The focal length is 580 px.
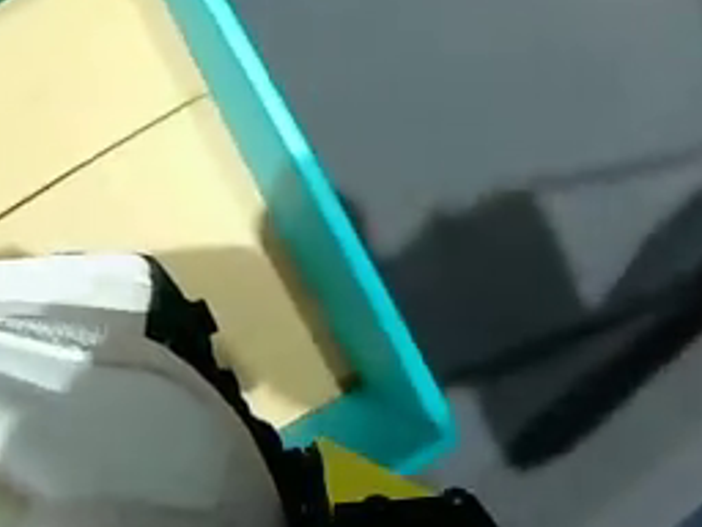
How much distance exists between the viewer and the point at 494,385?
15.48 inches

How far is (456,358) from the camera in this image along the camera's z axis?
388mm

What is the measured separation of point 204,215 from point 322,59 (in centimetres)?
13.0

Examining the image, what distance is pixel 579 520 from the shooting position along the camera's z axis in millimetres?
409

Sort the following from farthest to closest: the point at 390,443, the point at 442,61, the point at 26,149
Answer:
1. the point at 442,61
2. the point at 26,149
3. the point at 390,443

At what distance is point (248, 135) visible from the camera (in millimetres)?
301

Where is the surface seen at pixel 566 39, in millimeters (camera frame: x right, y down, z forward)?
(166, -165, 395)

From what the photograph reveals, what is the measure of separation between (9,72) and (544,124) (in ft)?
1.243

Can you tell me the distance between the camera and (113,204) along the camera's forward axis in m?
0.348

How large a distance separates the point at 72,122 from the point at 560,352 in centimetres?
37.4

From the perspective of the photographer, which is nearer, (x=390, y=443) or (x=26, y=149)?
(x=390, y=443)

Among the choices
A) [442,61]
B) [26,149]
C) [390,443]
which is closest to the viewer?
[390,443]

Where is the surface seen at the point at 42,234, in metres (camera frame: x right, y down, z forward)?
(-0.200, -0.017, 0.341)

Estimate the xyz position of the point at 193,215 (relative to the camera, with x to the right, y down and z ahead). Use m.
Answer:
(-0.099, -0.030, 0.357)

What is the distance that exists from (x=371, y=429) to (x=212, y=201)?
17.1cm

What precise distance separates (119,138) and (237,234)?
100 millimetres

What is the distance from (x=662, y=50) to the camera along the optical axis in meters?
0.409

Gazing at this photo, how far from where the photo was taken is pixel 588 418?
1.332ft

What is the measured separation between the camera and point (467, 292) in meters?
0.388

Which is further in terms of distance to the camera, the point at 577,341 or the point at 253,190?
the point at 577,341

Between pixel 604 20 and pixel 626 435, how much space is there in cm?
32.5

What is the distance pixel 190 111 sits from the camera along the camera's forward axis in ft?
1.160

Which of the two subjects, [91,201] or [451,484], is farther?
[451,484]
